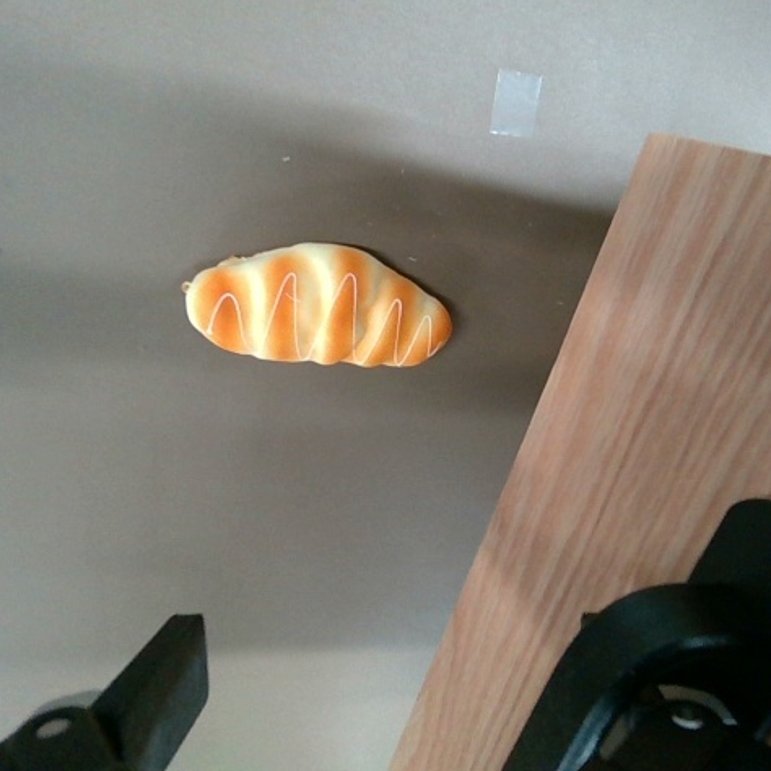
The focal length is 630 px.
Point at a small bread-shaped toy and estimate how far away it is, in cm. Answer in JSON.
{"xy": [319, 303], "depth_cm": 30.1}
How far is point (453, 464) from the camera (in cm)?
41.3
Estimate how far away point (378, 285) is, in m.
0.31
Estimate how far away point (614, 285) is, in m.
0.17
